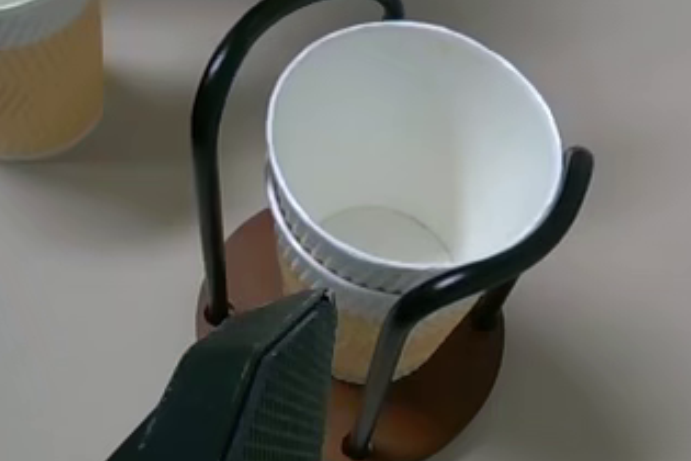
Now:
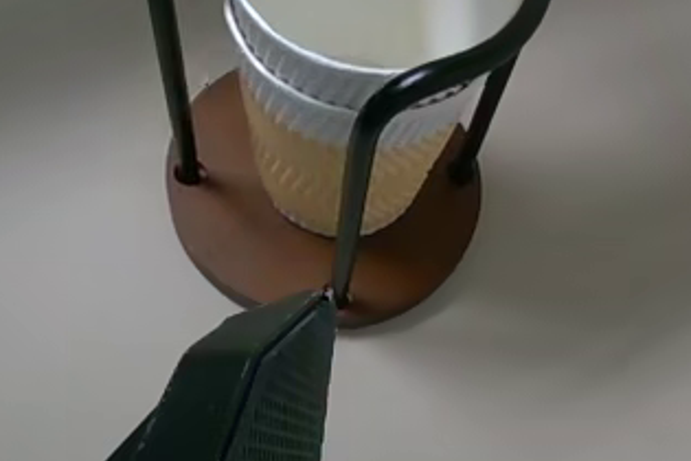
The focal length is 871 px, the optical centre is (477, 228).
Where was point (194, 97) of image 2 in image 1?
[228, 238]
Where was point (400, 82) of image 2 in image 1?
[437, 282]
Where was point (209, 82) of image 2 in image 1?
[243, 220]
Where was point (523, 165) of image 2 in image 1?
[546, 311]
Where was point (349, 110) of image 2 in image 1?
[381, 293]
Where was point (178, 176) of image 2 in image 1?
[208, 317]
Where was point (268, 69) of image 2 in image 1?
[305, 248]
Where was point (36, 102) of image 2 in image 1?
[76, 232]
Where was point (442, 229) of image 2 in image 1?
[463, 376]
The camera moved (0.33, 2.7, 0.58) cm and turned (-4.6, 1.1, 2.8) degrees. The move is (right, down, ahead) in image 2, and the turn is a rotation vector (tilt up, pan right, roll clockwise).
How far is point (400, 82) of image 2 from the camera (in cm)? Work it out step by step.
In image 1: (437, 282)
Lens distortion: small
Without the rotation = (437, 282) rotated by (4.6, -1.1, -2.8) degrees = (421, 214)
Shift in y = 214 − 82 = 132 px
Pixels from centre = 214 − 228 = -14 px
Depth = (focal length × move down − pixels from centre × move ahead) ÷ shift = (871 × 2.7 − (-14) × 0.58) ÷ 132 = (2351.7 − (-8.12)) ÷ 132 = 2359.82 ÷ 132 = 17.9 cm
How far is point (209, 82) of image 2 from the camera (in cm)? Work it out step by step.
In image 1: (243, 220)
Lens distortion: small
Without the rotation = (243, 220) rotated by (4.6, -1.1, -2.8) degrees = (222, 162)
Shift in y = 162 − 82 = 80 px
Pixels from centre = 162 − 228 = -66 px
Depth = (focal length × move down − pixels from centre × move ahead) ÷ shift = (871 × 2.7 − (-66) × 0.58) ÷ 80 = (2351.7 − (-38.28)) ÷ 80 = 2389.98 ÷ 80 = 29.9 cm
